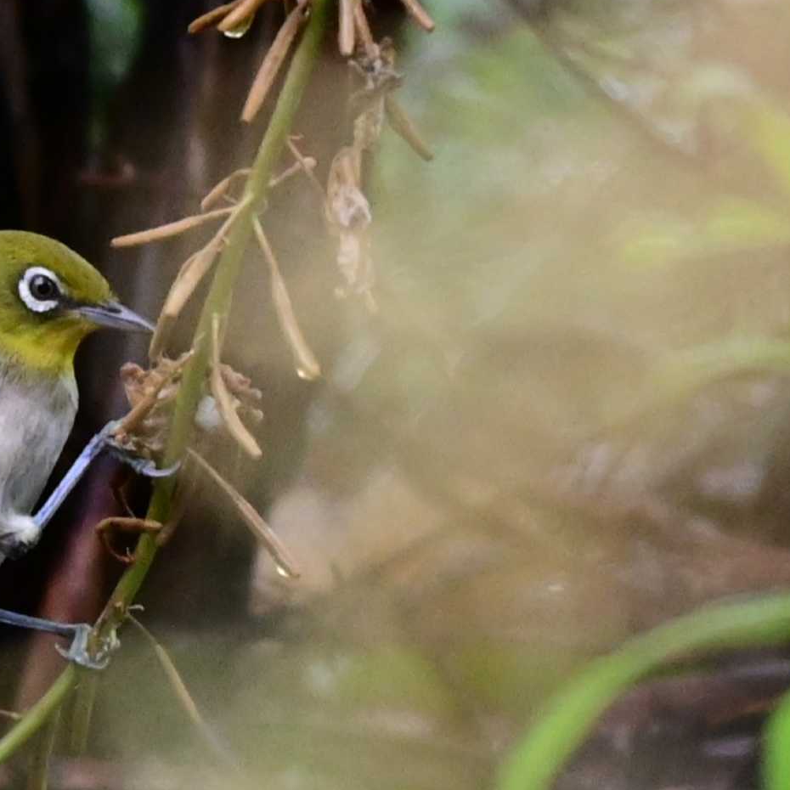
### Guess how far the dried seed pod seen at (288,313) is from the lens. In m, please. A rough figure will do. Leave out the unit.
0.38

